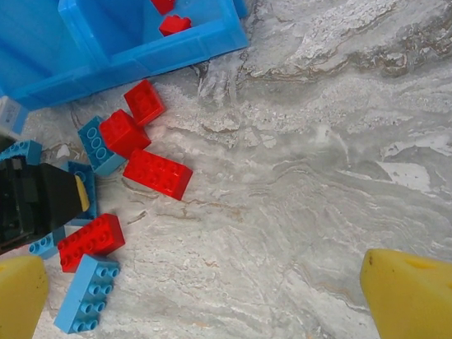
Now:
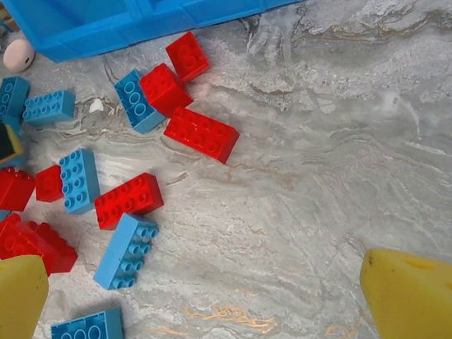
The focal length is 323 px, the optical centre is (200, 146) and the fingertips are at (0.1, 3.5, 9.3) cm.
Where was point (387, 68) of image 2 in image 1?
[318, 104]
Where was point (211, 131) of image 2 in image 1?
[165, 170]
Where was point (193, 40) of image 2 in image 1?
[149, 87]
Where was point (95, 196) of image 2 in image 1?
[59, 239]
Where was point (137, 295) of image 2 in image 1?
[100, 338]
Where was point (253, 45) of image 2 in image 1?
[204, 89]
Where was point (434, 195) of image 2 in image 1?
[364, 218]
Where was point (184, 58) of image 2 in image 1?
[141, 103]
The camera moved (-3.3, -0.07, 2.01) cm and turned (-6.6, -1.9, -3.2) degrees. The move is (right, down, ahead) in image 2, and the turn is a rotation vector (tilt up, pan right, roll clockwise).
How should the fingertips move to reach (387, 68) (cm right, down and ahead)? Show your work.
Match in image 1: (318, 104)
Lens distortion: small
Corrected for the turn = (318, 104) rotated by (6.6, 1.9, 3.2) degrees = (336, 72)
Disparity in x = 336 - 387 = -51 px
Pixels from centre = 336 - 200 = 136 px
Depth = (focal length * move right - pixels from centre * move ahead) / disparity = (323 * (-3.3) - 136 * 2.01) / (-51) = (-1065.9 - 273.36) / (-51) = -1339.26 / (-51) = 26.3 cm
Right of the camera ~ 15.4 cm
Down from the camera ~ -6.4 cm
From the fingertips = (right, down, depth) - fingertips = (15.4, -6.4, 26.3) - (0.1, 3.5, 9.3) = (15.3, -9.9, 17.0) cm
Between the fingers? no
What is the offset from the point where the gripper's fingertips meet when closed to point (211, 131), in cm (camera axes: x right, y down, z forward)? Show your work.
Match in image 1: (165, 170)
Lens distortion: small
Corrected for the turn = (165, 170) rotated by (6.6, 1.9, 3.2) degrees = (176, 131)
Disparity in x = 176 - 211 = -35 px
Pixels from centre = 176 - 200 = -24 px
Depth = (focal length * move right - pixels from centre * move ahead) / disparity = (323 * (-3.3) - (-24) * 2.01) / (-35) = (-1065.9 - (-48.24)) / (-35) = -1017.66 / (-35) = 29.1 cm
Right of the camera = (x - centre x) * depth / focal length = (211 - 200) * 29.1 / 323 = 1.0 cm
Down from the camera = (y - centre y) * depth / focal length = (131 - 146) * 29.1 / 323 = -1.4 cm
From the fingertips = (right, down, depth) - fingertips = (1.0, -1.4, 29.1) - (0.1, 3.5, 9.3) = (0.9, -4.9, 19.8) cm
Between the fingers? no
